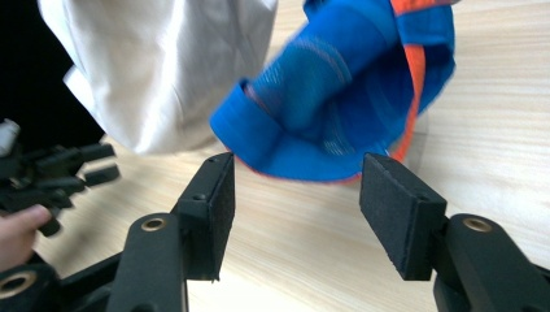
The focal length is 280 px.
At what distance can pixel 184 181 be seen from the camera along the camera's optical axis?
0.39 m

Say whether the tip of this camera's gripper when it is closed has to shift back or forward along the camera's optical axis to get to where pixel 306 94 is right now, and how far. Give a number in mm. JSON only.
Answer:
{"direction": "forward", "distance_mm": 56}

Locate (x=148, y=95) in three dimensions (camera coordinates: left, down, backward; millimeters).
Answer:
(99, -47, -220)

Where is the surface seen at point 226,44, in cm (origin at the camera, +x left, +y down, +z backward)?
(3.9, -9.0, -23.0)

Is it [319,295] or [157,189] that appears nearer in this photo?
[319,295]

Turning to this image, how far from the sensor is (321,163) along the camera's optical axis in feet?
0.61

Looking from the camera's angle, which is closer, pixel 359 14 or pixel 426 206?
pixel 426 206

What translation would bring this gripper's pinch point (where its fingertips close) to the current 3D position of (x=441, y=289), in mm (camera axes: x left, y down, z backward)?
(-32, 26, 44)

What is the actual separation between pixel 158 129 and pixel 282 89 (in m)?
0.12

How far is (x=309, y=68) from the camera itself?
16.2 cm

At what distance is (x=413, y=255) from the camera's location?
2.94 inches

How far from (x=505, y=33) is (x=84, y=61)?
38.6cm

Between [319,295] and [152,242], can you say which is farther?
[319,295]

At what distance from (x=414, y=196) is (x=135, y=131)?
22.0 centimetres

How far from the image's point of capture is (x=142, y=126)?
0.23 m

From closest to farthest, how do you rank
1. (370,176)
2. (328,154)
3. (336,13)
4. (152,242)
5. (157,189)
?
(152,242) < (370,176) < (336,13) < (328,154) < (157,189)

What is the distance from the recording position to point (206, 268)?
7.6 centimetres

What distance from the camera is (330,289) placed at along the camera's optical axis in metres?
0.24

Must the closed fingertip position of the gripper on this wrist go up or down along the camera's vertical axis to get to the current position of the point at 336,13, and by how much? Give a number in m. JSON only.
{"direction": "up", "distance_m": 0.089}

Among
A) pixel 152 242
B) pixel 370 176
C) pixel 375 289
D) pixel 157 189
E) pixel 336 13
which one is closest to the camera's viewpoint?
pixel 152 242

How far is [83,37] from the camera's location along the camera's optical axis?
0.613 ft

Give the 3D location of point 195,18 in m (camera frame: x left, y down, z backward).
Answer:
(0.057, -0.098, -0.201)

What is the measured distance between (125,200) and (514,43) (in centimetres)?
51.8

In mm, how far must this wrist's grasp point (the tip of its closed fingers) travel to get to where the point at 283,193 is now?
201

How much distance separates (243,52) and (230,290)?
22.9 cm

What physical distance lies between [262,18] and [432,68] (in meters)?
0.15

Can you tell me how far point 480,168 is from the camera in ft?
0.78
